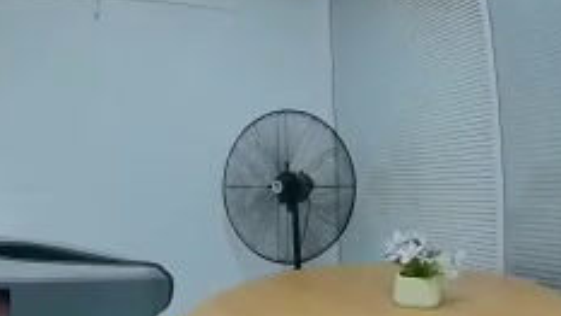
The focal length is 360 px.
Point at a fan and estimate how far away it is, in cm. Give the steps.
Location: (287, 186)
Opposite edges: (257, 251), (322, 121)
Apparent size = √((322 − 257)² + (251 − 121)²) = 145 px
Physical size ≈ 76.6 cm
Distance = focal length × physical size / apparent size = 360 × 76.6 / 145 = 190.2 cm
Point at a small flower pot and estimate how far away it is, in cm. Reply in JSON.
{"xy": [415, 295], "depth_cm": 86.4}
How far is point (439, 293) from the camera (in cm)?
86.8
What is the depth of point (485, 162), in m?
1.262
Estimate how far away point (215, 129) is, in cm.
197.7
